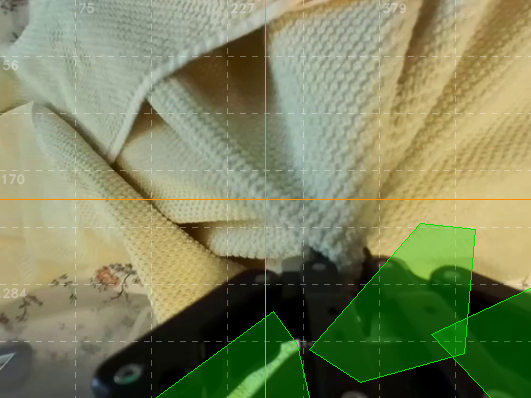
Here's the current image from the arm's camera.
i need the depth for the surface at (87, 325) roughly 60.2 centimetres
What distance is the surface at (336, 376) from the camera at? roughly 7.5 centimetres
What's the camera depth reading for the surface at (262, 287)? roughly 11.6 centimetres
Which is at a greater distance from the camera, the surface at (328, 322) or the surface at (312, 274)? the surface at (312, 274)
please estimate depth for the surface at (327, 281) roughly 11.9 centimetres
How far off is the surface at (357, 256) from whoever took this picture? roughly 13.7 centimetres
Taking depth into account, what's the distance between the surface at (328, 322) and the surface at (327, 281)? roughly 2.6 centimetres
